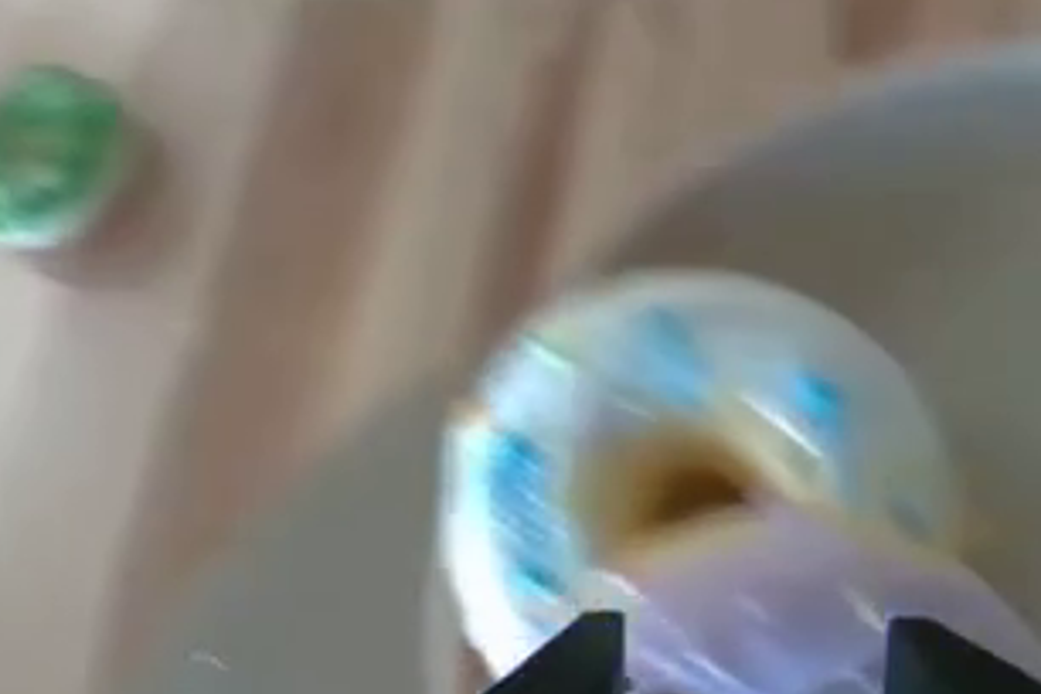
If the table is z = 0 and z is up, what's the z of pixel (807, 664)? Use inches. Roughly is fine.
about 3 inches
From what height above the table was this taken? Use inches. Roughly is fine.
about 8 inches
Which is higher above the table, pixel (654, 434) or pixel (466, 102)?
pixel (654, 434)
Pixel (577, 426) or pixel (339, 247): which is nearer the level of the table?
pixel (339, 247)
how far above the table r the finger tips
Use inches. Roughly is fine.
about 4 inches
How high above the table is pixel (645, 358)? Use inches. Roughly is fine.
about 2 inches
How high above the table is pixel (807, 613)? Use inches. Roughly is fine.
about 3 inches
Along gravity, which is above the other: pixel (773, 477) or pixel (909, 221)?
pixel (773, 477)
